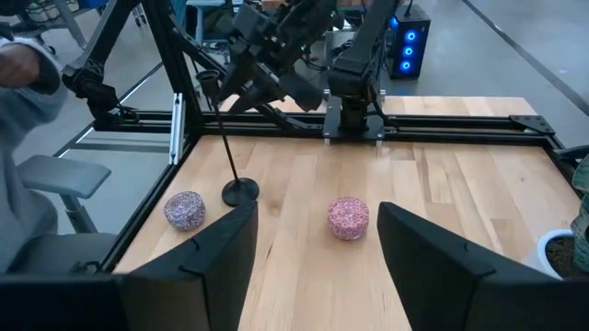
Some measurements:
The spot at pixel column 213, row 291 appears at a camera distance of 0.06 m.
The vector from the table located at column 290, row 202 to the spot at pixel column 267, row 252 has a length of 0.10 m.
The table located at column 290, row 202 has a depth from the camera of 0.52 m.
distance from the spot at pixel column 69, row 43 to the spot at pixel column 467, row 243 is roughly 4.49 m
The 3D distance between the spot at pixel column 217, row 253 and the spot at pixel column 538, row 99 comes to 2.74 m.
